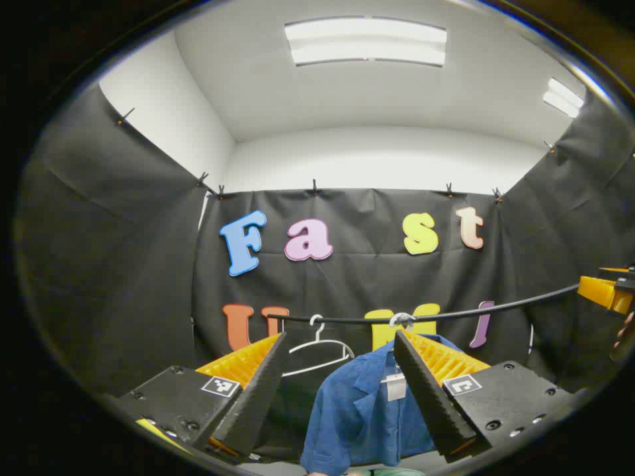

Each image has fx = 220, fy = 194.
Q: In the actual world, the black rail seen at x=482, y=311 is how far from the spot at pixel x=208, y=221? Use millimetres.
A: 1223 mm
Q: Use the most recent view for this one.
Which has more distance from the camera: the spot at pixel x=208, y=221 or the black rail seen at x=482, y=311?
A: the spot at pixel x=208, y=221
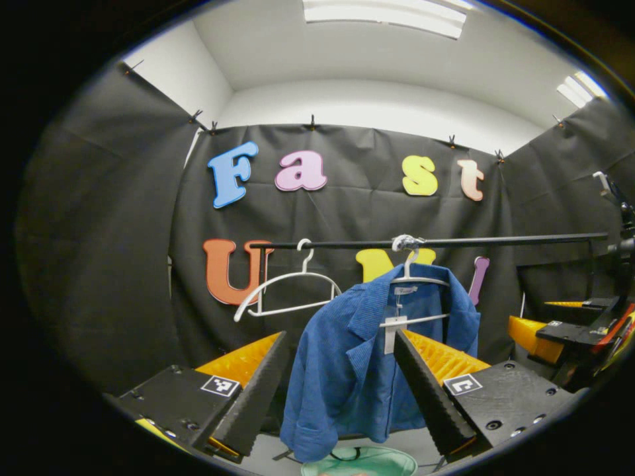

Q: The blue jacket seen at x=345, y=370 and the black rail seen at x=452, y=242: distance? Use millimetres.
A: 316 mm
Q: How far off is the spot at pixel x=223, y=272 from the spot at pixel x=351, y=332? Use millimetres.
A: 642 mm
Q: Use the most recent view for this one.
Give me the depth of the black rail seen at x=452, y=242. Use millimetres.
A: 318 mm
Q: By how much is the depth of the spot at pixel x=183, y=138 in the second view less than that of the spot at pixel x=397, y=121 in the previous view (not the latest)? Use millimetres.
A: 1134 mm
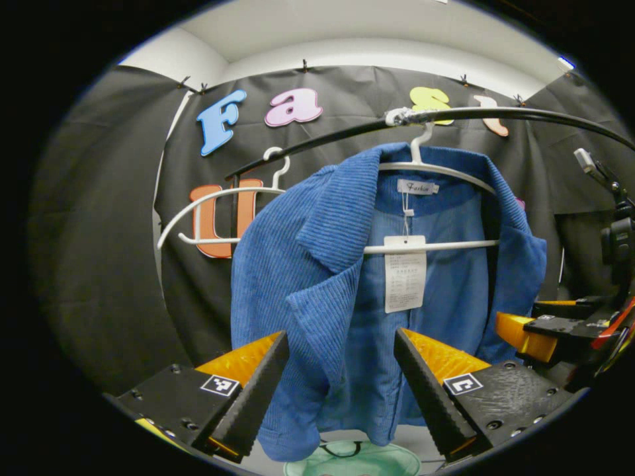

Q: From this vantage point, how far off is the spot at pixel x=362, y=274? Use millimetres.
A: 190 mm
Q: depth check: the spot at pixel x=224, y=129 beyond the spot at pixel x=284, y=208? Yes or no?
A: yes
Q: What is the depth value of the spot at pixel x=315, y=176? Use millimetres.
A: 187 mm
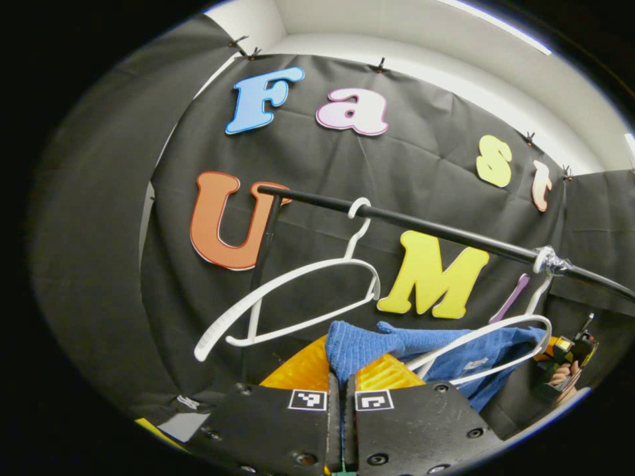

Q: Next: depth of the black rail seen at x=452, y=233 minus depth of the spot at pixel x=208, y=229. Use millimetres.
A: -371 mm
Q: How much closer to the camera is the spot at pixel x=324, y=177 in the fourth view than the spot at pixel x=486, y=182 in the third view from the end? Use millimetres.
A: 243 mm
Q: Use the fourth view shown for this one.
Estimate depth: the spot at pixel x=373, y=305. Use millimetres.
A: 550 mm
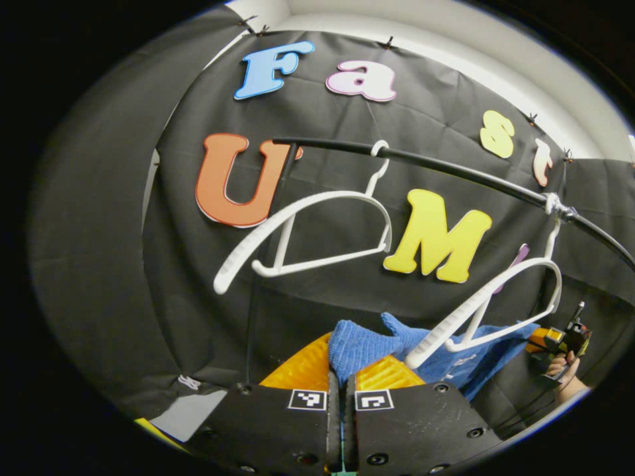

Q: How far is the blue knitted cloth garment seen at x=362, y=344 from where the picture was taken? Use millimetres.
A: 108 mm
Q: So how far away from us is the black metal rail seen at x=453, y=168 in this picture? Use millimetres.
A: 195 mm
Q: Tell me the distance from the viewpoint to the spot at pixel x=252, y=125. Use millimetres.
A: 510 mm
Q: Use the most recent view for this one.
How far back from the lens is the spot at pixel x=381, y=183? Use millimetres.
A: 533 mm
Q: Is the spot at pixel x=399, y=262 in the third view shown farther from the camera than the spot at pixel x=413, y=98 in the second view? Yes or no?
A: no
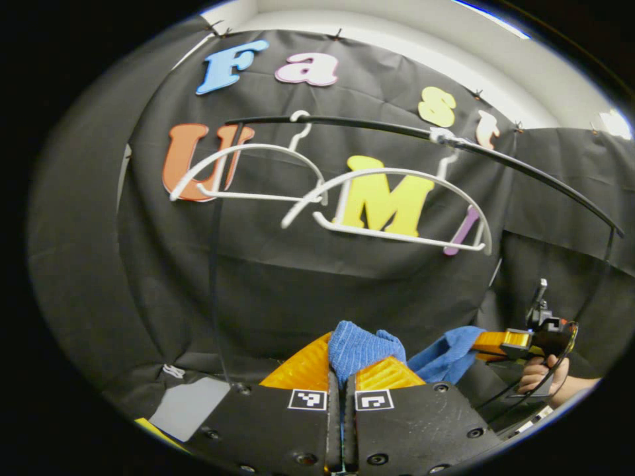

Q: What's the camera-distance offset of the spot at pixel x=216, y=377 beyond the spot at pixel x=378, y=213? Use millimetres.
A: 162 mm
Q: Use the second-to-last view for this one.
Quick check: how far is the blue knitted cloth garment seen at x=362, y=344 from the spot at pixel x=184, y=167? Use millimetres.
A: 679 mm
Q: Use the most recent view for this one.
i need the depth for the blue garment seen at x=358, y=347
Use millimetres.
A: 104 mm
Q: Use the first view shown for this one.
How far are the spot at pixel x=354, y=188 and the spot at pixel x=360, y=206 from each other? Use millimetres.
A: 155 mm
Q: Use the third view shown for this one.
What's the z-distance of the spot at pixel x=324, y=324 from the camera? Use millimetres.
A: 142 mm
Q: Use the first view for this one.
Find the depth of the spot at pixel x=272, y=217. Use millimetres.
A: 1048 mm
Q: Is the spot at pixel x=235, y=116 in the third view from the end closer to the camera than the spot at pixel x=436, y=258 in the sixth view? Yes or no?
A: yes
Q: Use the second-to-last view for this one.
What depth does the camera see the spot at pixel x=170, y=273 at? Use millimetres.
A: 604 mm
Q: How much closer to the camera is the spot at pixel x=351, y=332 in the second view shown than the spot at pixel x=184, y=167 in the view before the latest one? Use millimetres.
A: 212 mm
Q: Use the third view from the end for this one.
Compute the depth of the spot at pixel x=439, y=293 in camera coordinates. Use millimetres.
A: 534 mm
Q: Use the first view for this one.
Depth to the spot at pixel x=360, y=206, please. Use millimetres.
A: 1037 mm
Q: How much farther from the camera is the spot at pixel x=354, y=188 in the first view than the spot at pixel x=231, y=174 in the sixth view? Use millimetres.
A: 537 mm
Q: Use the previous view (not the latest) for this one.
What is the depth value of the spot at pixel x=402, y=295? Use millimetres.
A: 587 mm
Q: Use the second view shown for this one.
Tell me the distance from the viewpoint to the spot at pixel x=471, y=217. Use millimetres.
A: 782 mm
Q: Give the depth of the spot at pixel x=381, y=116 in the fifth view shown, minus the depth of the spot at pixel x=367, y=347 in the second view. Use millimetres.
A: 208 mm
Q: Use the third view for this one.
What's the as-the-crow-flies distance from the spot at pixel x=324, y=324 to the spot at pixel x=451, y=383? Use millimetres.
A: 100 mm
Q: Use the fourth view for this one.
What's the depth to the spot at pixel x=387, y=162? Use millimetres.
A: 538 mm
